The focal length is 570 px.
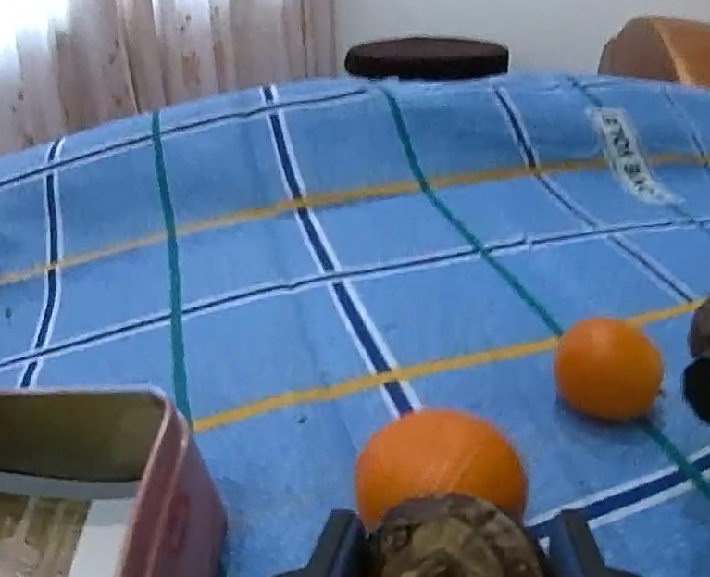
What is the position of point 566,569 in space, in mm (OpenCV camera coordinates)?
(37, 51, 88)

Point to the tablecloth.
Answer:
(288, 269)

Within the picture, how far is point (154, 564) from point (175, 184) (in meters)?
0.27

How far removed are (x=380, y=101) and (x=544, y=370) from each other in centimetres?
22.8

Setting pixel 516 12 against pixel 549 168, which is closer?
pixel 549 168

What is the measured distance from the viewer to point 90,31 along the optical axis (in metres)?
1.14

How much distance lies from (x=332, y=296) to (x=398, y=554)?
0.550ft

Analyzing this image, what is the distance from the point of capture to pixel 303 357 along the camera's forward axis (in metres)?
0.23

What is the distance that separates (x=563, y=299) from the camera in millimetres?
247

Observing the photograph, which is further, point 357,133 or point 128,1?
point 128,1

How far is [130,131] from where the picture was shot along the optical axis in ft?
1.16

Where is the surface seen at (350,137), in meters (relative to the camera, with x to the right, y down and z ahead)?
(-0.005, -0.097, 0.355)

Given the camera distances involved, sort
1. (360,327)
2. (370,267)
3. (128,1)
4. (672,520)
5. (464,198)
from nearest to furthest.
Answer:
1. (672,520)
2. (360,327)
3. (370,267)
4. (464,198)
5. (128,1)

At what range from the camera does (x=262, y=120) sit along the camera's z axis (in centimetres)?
35.7

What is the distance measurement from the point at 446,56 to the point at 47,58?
51.58 inches

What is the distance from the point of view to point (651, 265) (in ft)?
0.88

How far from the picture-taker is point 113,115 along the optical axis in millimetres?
1255

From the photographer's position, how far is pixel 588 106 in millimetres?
378
